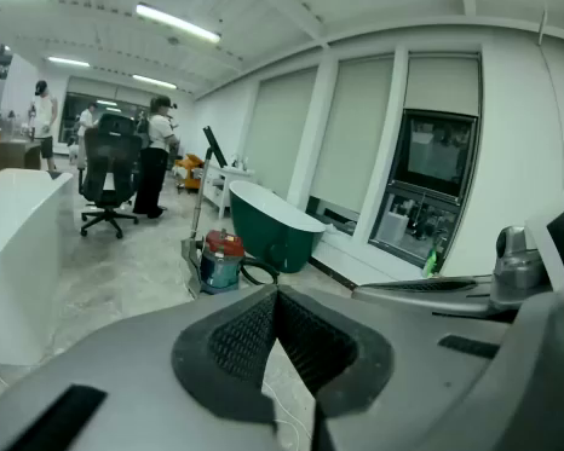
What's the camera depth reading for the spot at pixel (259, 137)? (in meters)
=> 3.01
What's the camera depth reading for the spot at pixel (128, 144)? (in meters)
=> 1.27
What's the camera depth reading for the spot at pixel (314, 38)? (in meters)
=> 1.53
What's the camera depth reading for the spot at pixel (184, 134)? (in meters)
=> 4.79
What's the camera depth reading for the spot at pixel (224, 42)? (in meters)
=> 2.08
